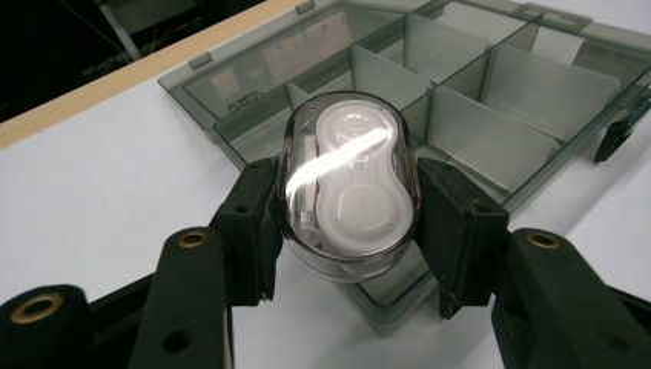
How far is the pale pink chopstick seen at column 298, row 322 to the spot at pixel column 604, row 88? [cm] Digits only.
not found
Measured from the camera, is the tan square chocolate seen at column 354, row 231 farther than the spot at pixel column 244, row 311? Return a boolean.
tan square chocolate not visible
